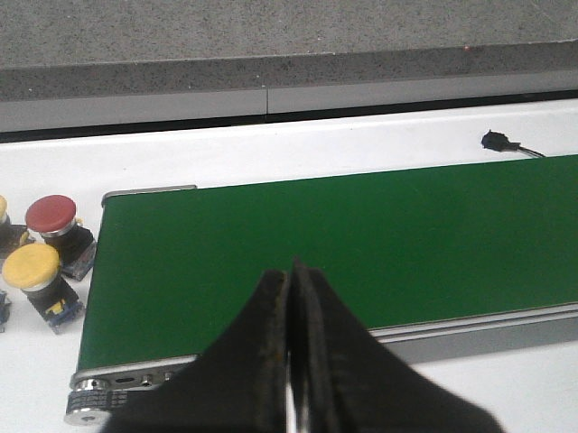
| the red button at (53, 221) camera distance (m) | 0.353 |
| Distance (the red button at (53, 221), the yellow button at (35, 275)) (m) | 0.050 |
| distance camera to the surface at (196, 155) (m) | 0.517 |
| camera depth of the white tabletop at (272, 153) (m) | 0.524 |
